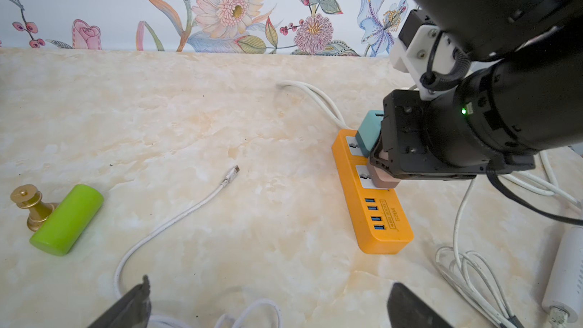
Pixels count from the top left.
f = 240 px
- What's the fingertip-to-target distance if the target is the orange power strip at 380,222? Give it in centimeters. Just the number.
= 19.6
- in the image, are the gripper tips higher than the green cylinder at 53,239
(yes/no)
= no
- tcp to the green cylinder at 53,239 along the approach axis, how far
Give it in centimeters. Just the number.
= 9.3
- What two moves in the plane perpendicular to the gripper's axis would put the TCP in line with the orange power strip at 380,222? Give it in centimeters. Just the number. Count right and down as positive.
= 11.5, 8.0
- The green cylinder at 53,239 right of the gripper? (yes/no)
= no
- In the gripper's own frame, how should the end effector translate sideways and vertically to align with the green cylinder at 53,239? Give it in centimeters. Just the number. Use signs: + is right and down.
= -18.4, 6.1
